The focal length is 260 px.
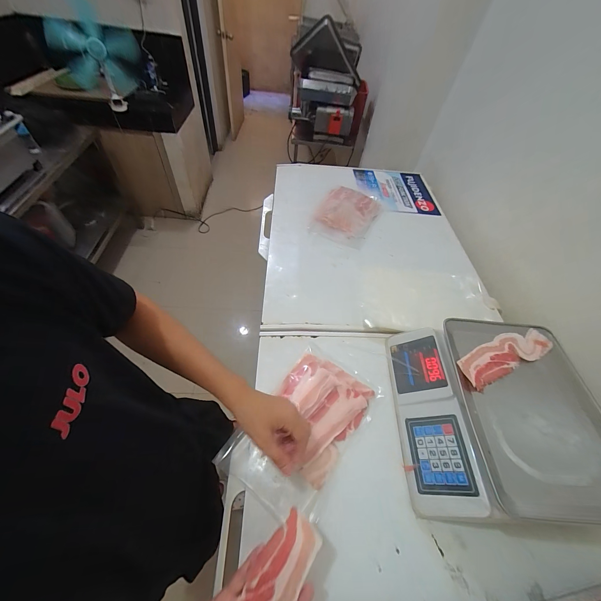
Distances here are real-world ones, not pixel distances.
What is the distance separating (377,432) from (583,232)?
69.2 cm

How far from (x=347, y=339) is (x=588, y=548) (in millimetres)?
517

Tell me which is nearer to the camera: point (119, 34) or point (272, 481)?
point (272, 481)

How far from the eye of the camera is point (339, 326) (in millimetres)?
642

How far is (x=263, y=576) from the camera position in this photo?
1.071 feet

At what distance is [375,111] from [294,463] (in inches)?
73.01

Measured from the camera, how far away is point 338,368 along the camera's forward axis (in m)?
0.570

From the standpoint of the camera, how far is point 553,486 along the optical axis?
1.286ft

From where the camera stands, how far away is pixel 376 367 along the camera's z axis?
582 mm

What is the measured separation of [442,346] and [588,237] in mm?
464

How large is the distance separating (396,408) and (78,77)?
256.6cm

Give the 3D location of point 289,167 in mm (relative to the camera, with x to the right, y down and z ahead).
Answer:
(-49, -576, 1108)

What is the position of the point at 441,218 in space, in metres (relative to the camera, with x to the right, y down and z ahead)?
(0.510, -0.295, 0.924)

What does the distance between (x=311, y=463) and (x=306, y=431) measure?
9.9 centimetres

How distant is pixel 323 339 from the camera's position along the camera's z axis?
0.620 meters

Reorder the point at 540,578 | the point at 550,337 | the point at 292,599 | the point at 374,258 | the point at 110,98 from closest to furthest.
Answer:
the point at 292,599 < the point at 540,578 < the point at 550,337 < the point at 374,258 < the point at 110,98

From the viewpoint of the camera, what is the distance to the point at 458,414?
461 millimetres

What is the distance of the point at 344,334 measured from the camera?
63.0 centimetres

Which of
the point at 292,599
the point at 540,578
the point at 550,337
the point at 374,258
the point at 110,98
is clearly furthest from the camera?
the point at 110,98

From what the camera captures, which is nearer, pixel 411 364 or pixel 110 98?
pixel 411 364

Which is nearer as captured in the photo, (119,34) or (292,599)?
(292,599)

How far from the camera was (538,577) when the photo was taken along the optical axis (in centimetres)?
39.8

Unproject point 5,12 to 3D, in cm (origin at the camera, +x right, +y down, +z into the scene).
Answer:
(-179.0, -174.8, 155.5)
